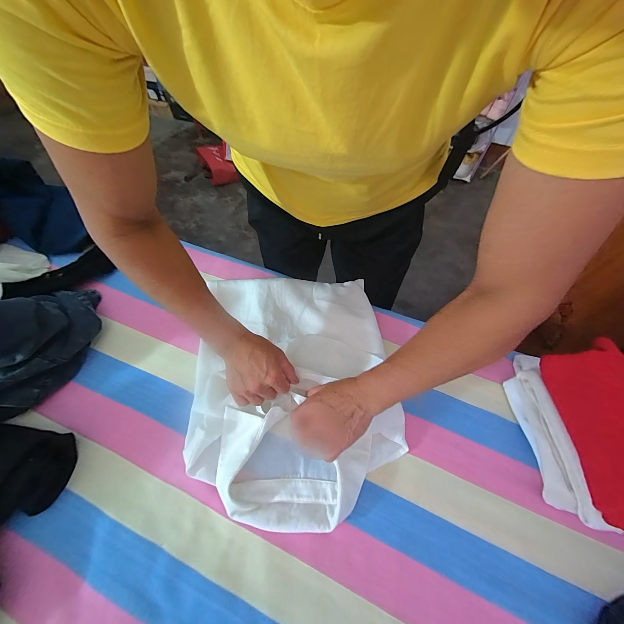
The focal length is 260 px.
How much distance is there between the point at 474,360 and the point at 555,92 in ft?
0.666

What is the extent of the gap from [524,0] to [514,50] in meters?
0.019

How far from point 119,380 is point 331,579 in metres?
0.407

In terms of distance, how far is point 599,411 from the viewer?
32.2 cm

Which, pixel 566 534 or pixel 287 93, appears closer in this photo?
pixel 287 93

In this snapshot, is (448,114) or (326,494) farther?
(326,494)

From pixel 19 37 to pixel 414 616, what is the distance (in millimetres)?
583

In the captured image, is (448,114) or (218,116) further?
(218,116)

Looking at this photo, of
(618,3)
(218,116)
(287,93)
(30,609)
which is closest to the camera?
(618,3)

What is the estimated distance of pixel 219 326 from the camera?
342 mm

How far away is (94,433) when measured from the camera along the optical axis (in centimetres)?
38.2

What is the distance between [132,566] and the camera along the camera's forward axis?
0.304 metres

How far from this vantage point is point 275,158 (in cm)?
24.0

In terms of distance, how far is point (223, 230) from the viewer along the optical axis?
136.5 centimetres

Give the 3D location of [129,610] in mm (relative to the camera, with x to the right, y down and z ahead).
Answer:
(-196, 321, 282)

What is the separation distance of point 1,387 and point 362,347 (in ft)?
1.675

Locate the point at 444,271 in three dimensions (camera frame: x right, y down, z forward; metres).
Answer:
(0.644, -0.195, 1.275)

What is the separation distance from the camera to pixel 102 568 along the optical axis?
0.984 feet

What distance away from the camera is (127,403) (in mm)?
411

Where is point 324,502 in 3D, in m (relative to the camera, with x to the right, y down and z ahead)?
(0.016, 0.249, 0.342)

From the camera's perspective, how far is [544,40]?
5.18 inches

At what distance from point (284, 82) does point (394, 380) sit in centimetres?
28.4

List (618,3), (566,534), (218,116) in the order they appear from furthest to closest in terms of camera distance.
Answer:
1. (566,534)
2. (218,116)
3. (618,3)
